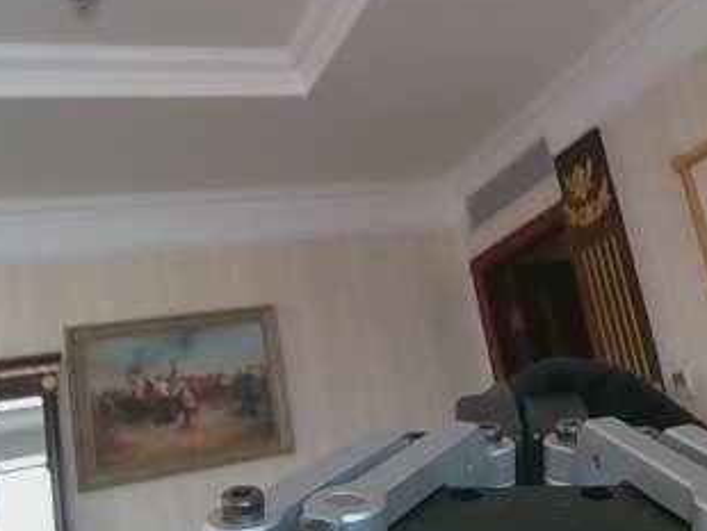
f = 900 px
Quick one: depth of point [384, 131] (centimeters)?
345.0 centimeters
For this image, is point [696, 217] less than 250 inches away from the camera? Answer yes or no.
Yes
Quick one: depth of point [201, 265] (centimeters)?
372.8 centimeters
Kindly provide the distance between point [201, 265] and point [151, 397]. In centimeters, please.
55.5 centimeters
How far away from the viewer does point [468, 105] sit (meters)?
3.324 meters
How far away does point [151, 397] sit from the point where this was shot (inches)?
138.8 inches
